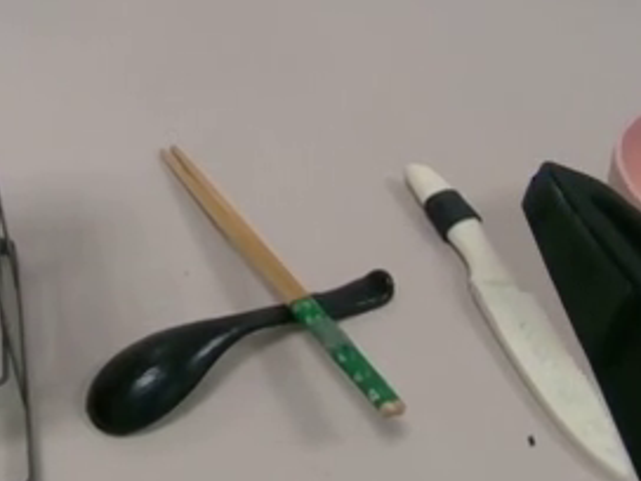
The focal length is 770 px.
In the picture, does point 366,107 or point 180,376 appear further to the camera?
point 366,107

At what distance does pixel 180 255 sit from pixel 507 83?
293mm

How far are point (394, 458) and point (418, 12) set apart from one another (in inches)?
16.80

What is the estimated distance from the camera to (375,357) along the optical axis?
371mm

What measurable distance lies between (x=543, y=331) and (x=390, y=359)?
7.4cm

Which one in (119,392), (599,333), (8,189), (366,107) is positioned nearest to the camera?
(599,333)

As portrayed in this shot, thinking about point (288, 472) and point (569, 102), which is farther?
point (569, 102)

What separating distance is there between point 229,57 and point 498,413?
0.330m

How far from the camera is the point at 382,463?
32.9 cm

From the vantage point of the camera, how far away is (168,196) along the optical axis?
438 mm

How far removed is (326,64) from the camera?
57.1cm

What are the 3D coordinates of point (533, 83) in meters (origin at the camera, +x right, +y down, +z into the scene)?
(0.147, -0.111, 0.584)

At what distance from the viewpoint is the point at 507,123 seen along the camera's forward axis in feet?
1.767

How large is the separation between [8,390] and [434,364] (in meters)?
0.196

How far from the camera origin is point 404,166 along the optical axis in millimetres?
488

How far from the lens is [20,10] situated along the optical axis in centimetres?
58.8

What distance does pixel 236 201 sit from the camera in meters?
0.443

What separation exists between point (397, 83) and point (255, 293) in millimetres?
235

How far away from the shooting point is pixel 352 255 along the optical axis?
421 millimetres

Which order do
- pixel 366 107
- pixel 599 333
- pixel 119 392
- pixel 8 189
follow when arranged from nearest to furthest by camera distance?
pixel 599 333
pixel 119 392
pixel 8 189
pixel 366 107

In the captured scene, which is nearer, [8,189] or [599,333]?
[599,333]

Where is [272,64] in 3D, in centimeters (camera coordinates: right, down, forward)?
(-3.7, -12.7, 56.3)

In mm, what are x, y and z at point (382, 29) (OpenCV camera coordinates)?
(45, -165, 621)
